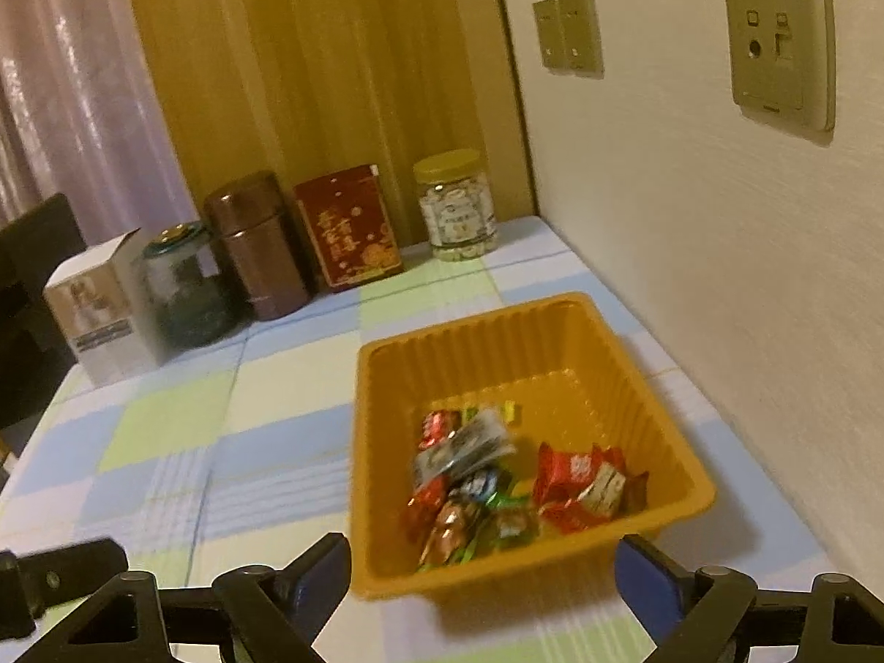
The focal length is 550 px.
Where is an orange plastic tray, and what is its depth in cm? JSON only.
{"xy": [551, 356], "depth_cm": 50.6}
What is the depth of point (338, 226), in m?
0.69
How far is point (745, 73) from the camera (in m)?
0.25
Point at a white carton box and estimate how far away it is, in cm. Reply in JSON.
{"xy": [96, 293], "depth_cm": 60.9}
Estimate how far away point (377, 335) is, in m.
0.64
